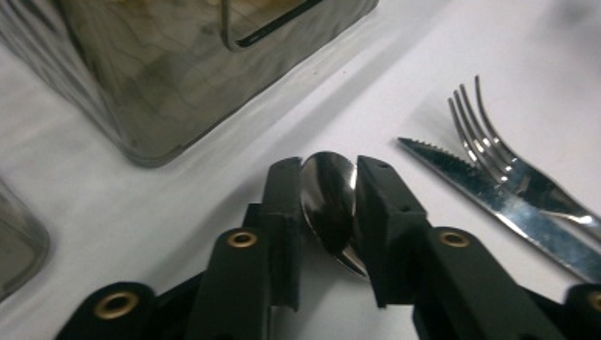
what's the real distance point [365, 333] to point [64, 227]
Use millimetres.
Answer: 95 mm
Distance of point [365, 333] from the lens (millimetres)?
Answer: 101 mm
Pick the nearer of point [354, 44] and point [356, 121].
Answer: Point [356, 121]
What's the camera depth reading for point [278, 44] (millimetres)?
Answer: 121 mm
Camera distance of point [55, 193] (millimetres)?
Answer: 103 mm
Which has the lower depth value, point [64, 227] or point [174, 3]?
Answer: Point [174, 3]
